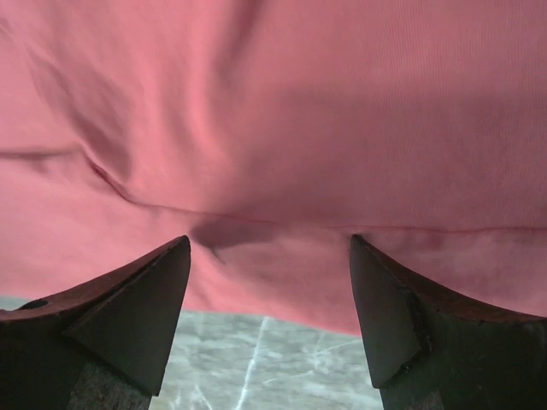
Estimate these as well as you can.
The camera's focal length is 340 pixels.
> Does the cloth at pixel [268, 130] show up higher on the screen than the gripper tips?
Yes
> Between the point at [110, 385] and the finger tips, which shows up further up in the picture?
The finger tips
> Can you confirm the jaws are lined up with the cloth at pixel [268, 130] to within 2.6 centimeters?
No
